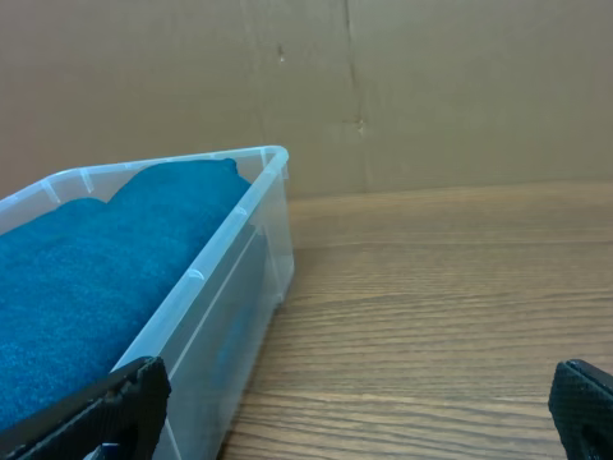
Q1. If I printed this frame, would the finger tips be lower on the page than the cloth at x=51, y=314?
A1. Yes

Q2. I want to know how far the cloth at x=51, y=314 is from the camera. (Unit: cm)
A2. 21.8cm

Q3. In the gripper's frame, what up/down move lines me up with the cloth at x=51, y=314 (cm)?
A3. Down 6.1cm

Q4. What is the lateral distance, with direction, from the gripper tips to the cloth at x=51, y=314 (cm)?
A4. Left 16.4cm

